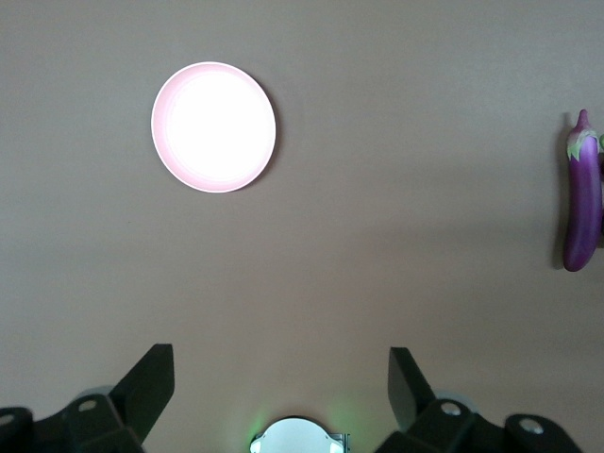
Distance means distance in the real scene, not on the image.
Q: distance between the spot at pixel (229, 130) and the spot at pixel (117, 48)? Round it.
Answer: roughly 22 centimeters
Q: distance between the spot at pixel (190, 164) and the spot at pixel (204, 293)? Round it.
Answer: roughly 23 centimeters
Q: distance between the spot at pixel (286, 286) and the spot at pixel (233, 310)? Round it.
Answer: roughly 11 centimeters
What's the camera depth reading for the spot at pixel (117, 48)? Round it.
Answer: It's roughly 57 centimeters from the lens.
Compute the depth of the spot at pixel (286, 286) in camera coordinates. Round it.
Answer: That's 65 centimeters.
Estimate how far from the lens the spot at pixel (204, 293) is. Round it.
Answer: About 67 centimeters from the camera.
